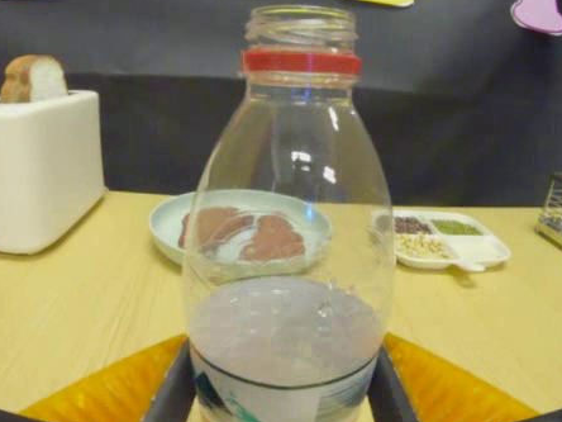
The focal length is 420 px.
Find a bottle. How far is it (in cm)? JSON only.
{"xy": [290, 219], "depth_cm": 9.5}
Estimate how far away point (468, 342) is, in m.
0.28
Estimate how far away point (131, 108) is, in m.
0.58
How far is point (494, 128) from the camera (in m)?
0.70
